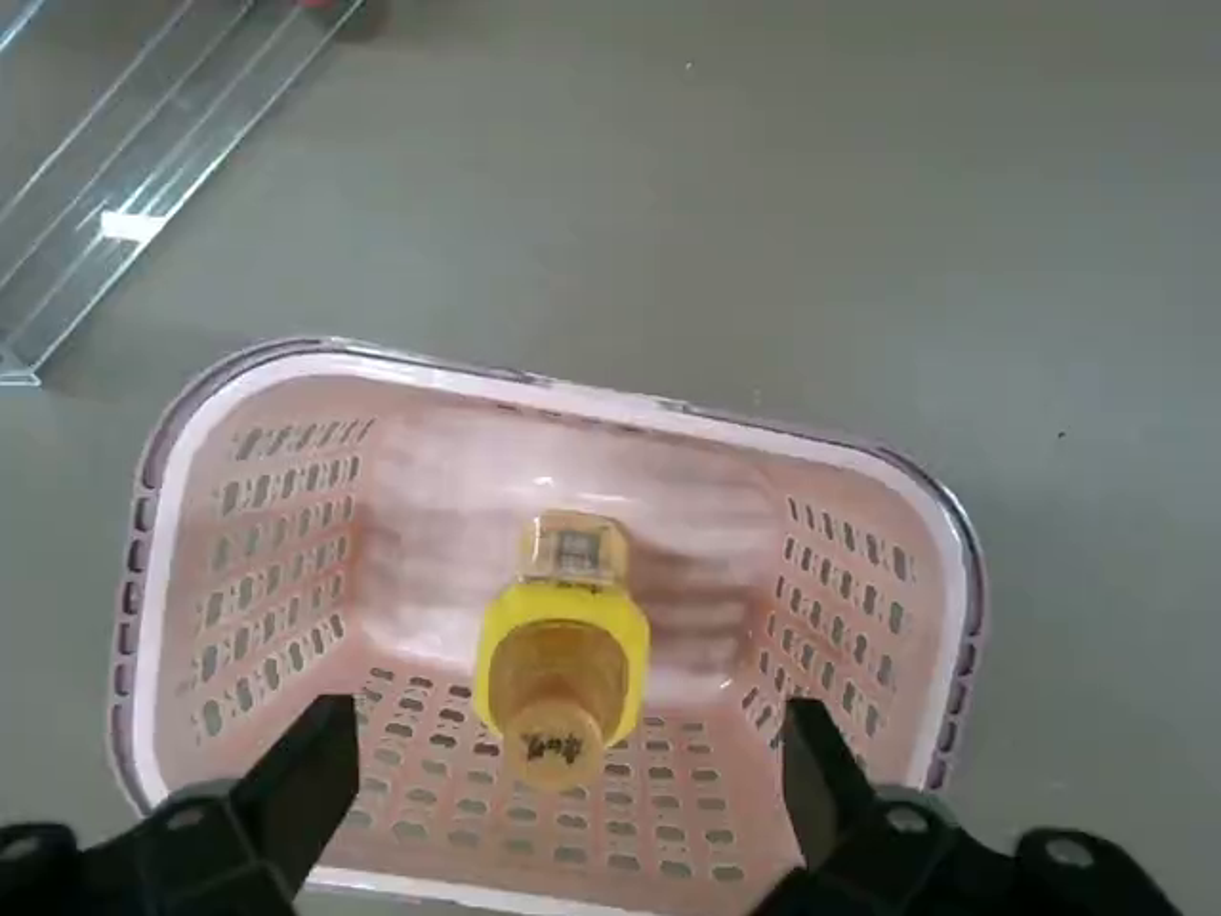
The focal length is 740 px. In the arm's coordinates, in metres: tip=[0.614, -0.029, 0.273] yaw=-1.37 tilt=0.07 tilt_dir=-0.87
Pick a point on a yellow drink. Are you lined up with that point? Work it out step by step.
Yellow drink: at (563, 659)
Where the gripper would land: (575, 570)
Error right in the picture: about -0.005 m
Error up in the picture: about -0.017 m
Picture right, in the arm's axes = (cos(yaw), sin(yaw)) = (cos(-1.37), sin(-1.37)) = (0.199, -0.980)
Picture up, in the arm's axes = (-sin(yaw), cos(yaw)) = (0.980, 0.199)
Move = error right * picture right + error up * picture up = -0.005 * (0.199, -0.980) + (-0.017) * (0.980, 0.199) = (-0.018, 0.002) m
Target = tip + move = (0.614, -0.029) + (-0.018, 0.002) = (0.596, -0.027) m
Length of the move = sqrt((-0.018)^2 + 0.002^2) = 0.018 m
Lined up (within 0.02 m)? 0.018 < 0.02, so yes
